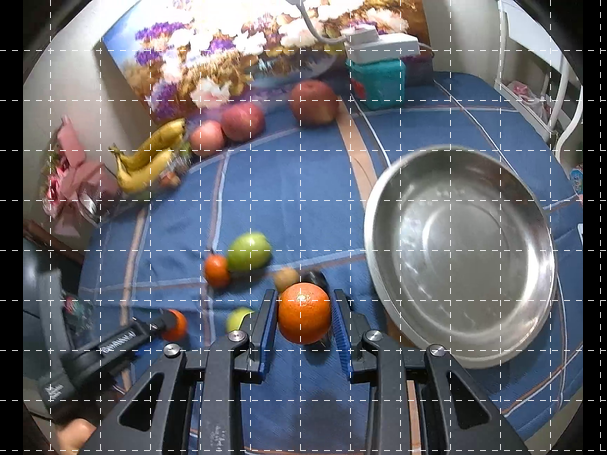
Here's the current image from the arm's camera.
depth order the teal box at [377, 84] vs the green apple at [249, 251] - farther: the teal box
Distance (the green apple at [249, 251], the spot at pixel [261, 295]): 50 mm
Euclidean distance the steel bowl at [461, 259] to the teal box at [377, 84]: 269 mm
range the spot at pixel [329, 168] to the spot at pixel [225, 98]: 268 mm
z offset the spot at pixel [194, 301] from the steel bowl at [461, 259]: 66 mm
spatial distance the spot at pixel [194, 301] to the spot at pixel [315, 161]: 239 mm
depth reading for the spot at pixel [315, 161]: 269 mm
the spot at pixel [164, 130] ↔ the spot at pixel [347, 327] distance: 414 mm
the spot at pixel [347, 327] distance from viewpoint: 83 mm
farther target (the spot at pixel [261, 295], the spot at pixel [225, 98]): the spot at pixel [225, 98]
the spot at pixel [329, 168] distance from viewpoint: 257 mm
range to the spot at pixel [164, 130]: 293 mm
